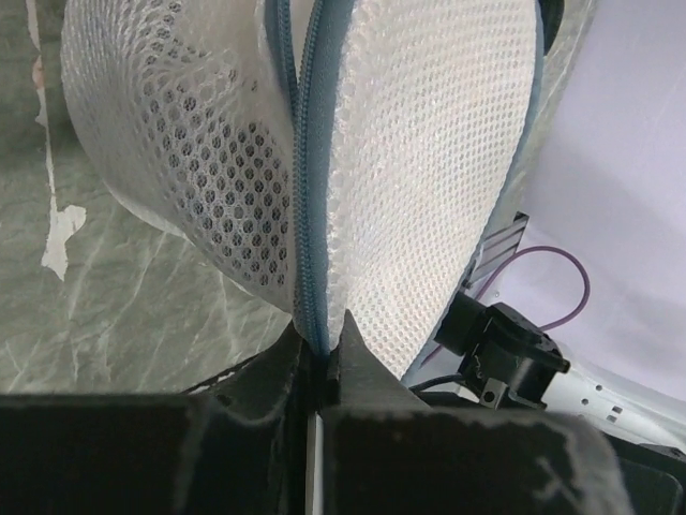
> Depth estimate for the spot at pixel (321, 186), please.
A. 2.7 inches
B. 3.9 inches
B
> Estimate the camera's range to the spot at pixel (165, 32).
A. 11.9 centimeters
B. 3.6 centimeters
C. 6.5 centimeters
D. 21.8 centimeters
A
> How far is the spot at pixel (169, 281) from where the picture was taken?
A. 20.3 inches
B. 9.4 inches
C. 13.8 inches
B
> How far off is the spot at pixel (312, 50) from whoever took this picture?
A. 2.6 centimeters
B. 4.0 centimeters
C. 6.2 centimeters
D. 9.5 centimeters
D
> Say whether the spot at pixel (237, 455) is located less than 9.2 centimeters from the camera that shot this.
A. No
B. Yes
B
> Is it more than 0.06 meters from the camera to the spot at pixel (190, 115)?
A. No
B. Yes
B
